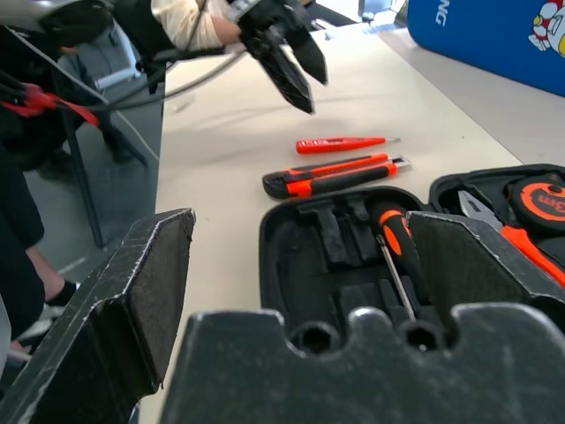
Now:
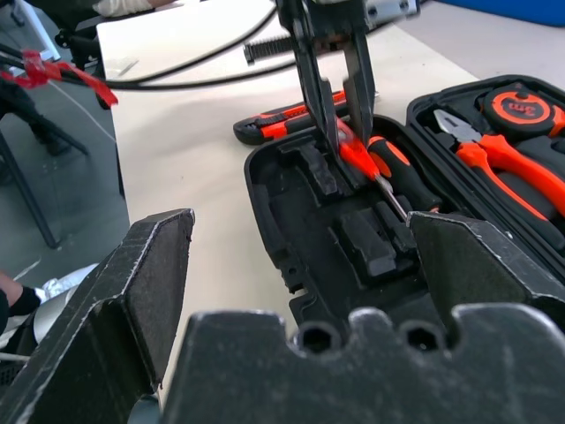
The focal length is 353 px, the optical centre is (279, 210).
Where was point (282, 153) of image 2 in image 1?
[301, 213]
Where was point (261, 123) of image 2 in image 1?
[288, 179]
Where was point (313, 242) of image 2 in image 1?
[312, 307]
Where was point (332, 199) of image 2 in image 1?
[339, 267]
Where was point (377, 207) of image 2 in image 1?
[380, 283]
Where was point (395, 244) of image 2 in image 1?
hidden
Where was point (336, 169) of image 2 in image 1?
[350, 237]
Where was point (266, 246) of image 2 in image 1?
[263, 305]
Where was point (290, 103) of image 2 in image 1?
[319, 162]
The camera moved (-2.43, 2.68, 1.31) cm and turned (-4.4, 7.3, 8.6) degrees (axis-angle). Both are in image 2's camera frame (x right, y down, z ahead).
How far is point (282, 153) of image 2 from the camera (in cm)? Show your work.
Match in image 1: (301, 213)
Lens distortion: small
Without the rotation = (301, 213) rotated by (4.4, -7.3, -8.6) degrees = (254, 186)
Disparity in y = 186 − 153 = 33 px
Pixels from centre = 186 − 210 = -24 px
Depth = (focal length × move down − pixels from centre × move ahead) / disparity = (353 × 2.68 − (-24) × 1.31) / 33 = (946.04 − (-31.44)) / 33 = 977.48 / 33 = 29.6 cm
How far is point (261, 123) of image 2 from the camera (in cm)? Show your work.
Match in image 1: (288, 179)
Lens distortion: small
Without the rotation = (288, 179) rotated by (4.4, -7.3, -8.6) degrees = (236, 154)
Disparity in y = 154 − 123 = 31 px
Pixels from centre = 154 − 210 = -56 px
Depth = (focal length × move down − pixels from centre × move ahead) / disparity = (353 × 2.68 − (-56) × 1.31) / 31 = (946.04 − (-73.36)) / 31 = 1019.4 / 31 = 32.9 cm
